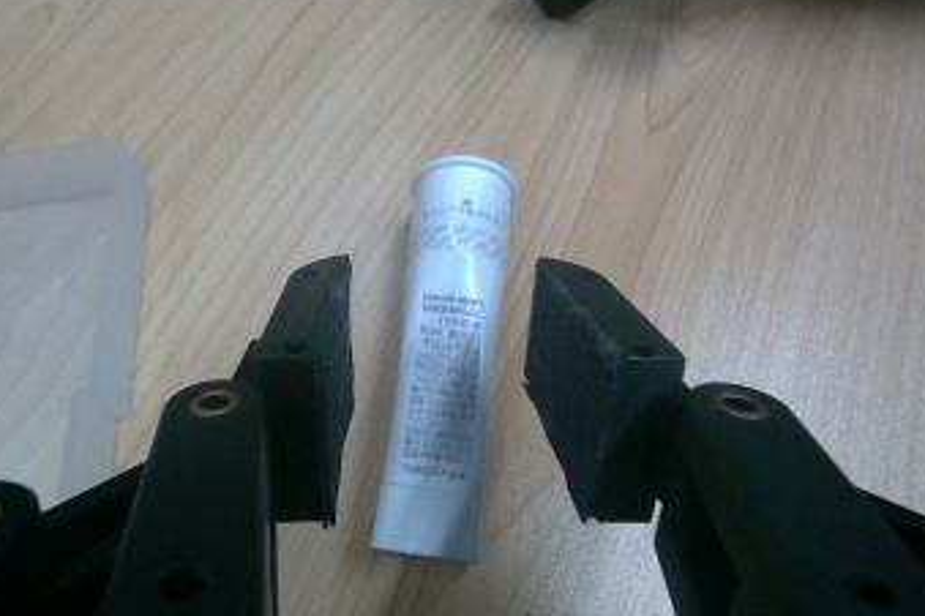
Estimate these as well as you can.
[request] What would you say the width of the white tube is? (in centimeters)
[reply] 1.8 centimetres.
[request] What is the longest dimension of the white tube? (in centimeters)
[reply] 8.6 centimetres.
[request] What's the camera depth reading for the white tube? (in centimeters)
[reply] 12.1 centimetres.
